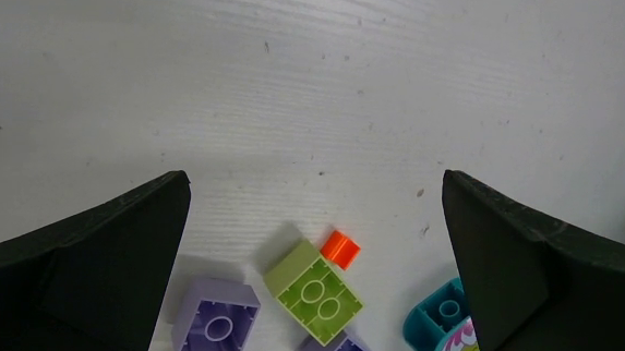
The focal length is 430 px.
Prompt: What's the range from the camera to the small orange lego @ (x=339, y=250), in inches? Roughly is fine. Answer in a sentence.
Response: The depth of the small orange lego @ (x=339, y=250) is 10 inches.

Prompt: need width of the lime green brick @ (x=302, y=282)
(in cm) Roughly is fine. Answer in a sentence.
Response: The physical width of the lime green brick @ (x=302, y=282) comes out to 3 centimeters.

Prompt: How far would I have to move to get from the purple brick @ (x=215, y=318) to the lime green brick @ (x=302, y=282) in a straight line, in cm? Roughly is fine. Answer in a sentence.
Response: Between the purple brick @ (x=215, y=318) and the lime green brick @ (x=302, y=282), the distance is 5 centimeters.

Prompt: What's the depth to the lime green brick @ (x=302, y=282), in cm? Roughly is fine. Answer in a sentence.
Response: The camera sees the lime green brick @ (x=302, y=282) at a depth of 22 centimeters.

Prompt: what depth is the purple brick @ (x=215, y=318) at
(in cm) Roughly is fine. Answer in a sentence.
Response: The purple brick @ (x=215, y=318) has a depth from the camera of 20 centimeters.

